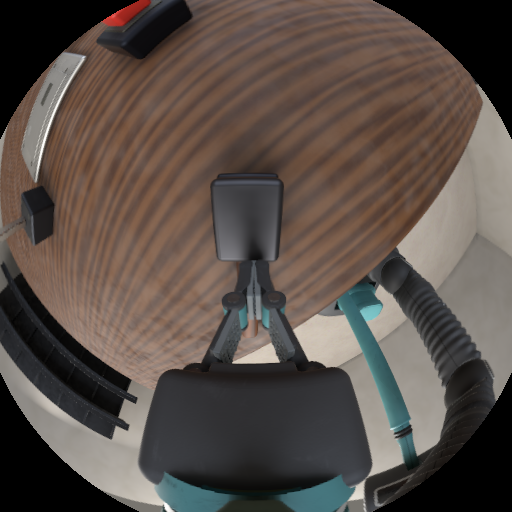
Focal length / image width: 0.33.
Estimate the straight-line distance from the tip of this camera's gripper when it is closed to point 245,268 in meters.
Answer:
0.01

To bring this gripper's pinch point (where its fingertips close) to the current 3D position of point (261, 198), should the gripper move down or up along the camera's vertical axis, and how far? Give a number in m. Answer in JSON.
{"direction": "up", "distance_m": 0.062}

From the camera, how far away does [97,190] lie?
14.1 cm

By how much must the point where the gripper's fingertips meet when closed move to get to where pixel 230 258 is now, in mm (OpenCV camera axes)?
(-21, -18, 9)

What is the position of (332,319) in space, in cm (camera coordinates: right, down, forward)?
(70.9, 58.8, 138.6)

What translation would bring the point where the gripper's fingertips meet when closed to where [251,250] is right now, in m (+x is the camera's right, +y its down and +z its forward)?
(-0.003, -0.025, 0.005)

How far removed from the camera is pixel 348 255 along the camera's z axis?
0.618 ft

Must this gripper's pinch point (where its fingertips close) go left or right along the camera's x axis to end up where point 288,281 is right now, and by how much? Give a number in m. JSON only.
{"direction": "right", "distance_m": 0.041}

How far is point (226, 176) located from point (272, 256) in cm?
7.6

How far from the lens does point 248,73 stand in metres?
0.10

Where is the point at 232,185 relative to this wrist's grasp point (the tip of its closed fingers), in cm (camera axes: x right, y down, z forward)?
(-1.6, -7.1, -2.2)

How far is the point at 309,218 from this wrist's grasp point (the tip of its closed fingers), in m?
0.09

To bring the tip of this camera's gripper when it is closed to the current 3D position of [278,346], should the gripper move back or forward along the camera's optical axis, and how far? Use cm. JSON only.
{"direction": "back", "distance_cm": 5.4}

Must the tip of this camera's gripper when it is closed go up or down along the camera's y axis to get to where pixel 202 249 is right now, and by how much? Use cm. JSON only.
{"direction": "up", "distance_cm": 2.8}

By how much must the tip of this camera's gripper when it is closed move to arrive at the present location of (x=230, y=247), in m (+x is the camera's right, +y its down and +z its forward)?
(-0.020, -0.028, 0.003)

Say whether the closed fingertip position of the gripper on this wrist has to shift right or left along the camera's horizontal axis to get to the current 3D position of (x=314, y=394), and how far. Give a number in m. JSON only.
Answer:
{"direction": "right", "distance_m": 0.019}

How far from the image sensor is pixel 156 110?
0.352 ft

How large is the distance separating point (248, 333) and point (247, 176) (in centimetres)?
19.7

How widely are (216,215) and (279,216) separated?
0.05m

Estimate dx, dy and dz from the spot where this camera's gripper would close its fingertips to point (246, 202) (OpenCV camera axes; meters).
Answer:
(-0.006, -0.060, -0.015)
